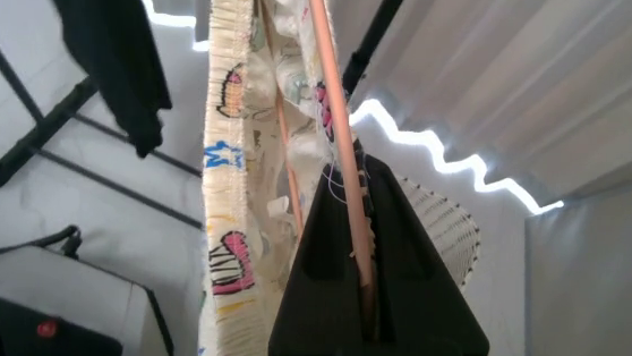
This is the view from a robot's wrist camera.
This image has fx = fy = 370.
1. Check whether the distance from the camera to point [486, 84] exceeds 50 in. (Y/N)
N
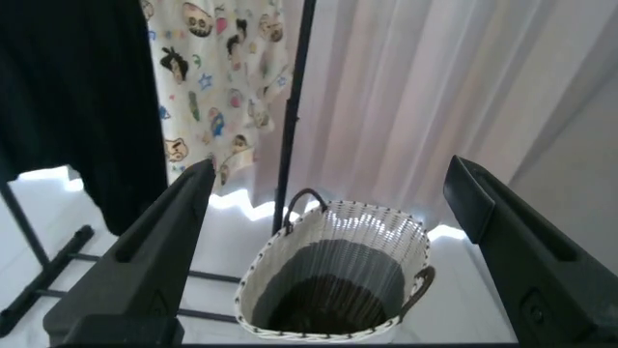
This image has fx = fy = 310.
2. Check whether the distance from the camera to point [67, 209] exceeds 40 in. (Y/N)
Y
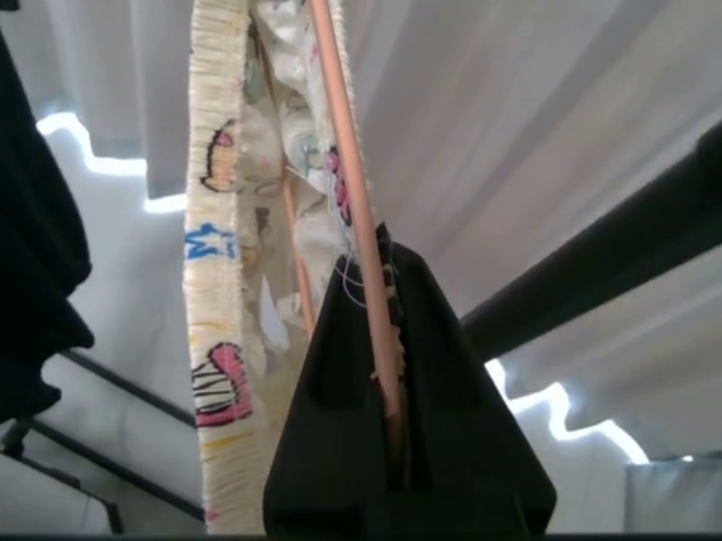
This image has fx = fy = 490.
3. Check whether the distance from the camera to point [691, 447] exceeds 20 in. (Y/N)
Y
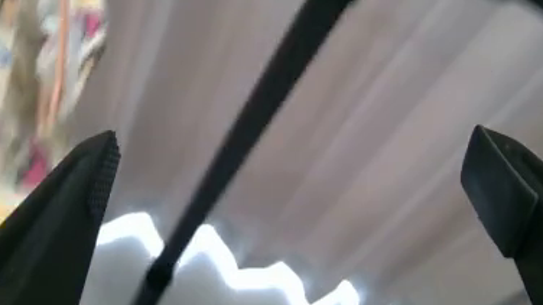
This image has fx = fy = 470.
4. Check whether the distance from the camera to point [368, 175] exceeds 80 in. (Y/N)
N
